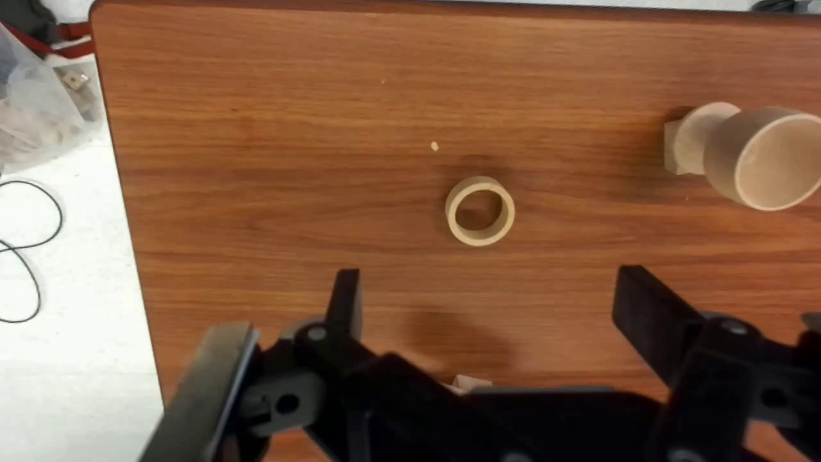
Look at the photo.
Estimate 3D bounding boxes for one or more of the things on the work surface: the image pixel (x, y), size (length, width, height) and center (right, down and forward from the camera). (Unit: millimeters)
wooden ring: [503, 223]; [40, 40, 17]; [41, -13, 289] mm

